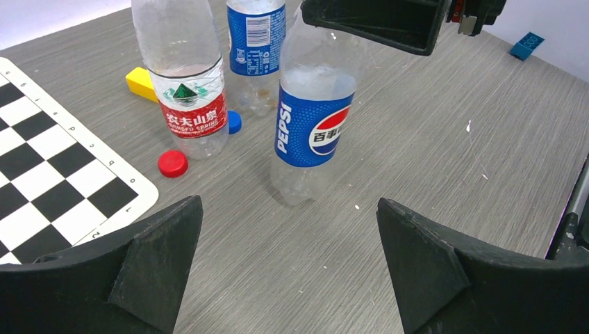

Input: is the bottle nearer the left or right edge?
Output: left
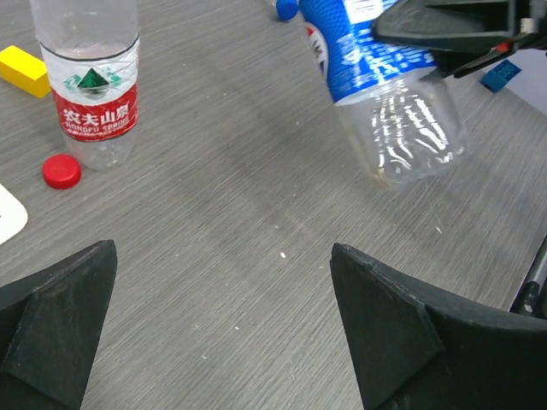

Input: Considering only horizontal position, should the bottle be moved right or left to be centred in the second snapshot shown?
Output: right
